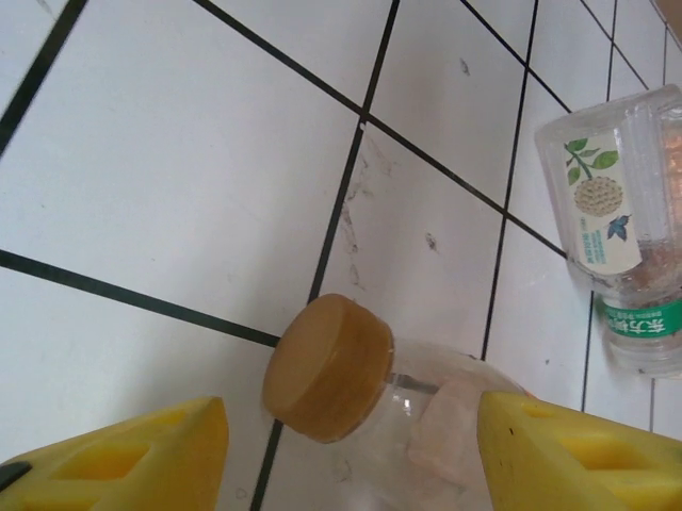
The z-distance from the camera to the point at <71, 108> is 12 centimeters.
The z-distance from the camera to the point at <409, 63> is 19 centimeters.
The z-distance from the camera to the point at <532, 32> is 26 centimeters.
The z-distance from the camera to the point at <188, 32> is 14 centimeters.
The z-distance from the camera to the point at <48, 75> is 11 centimeters.
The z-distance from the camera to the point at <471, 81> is 22 centimeters.
